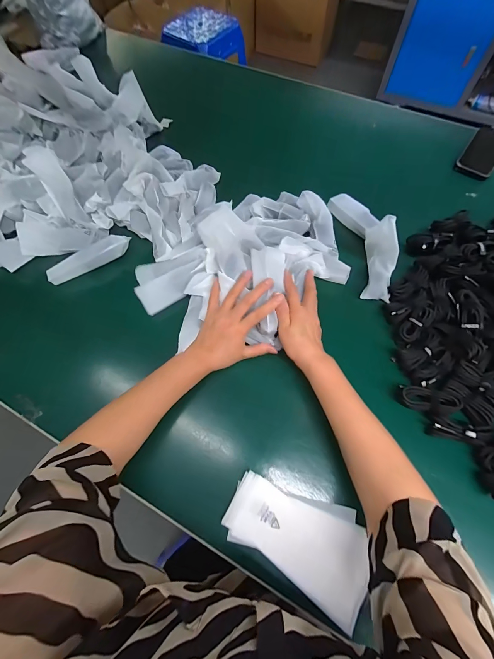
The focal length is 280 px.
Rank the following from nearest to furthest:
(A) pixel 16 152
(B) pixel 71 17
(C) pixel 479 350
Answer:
(C) pixel 479 350, (A) pixel 16 152, (B) pixel 71 17

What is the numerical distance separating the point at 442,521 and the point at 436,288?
35.5 centimetres

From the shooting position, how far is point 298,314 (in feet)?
1.375

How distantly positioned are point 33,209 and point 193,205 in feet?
1.000

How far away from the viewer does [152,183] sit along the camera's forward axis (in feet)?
1.754

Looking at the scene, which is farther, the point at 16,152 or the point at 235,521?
the point at 16,152

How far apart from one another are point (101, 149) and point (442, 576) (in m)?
0.803

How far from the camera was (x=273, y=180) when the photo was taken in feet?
2.321

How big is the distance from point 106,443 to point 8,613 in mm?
158

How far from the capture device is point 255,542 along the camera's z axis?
0.357 metres

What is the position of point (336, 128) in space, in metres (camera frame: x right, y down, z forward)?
(0.215, -0.480, 0.661)

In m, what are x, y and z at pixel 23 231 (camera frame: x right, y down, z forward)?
(-0.419, -0.184, 0.518)

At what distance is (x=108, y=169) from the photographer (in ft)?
1.781

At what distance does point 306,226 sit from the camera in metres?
0.525

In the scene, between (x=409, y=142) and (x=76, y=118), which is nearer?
(x=76, y=118)

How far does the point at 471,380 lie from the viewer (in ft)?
1.312

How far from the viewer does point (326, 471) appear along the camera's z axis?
39.3 centimetres

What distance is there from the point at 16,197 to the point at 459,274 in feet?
2.670

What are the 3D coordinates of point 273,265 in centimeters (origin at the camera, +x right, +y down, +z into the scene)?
(4.2, -10.5, 44.9)

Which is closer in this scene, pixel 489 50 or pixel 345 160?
pixel 345 160

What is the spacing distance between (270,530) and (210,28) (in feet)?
6.198

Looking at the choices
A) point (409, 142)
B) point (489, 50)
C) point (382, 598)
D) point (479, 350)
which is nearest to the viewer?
point (382, 598)

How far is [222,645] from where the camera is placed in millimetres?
216
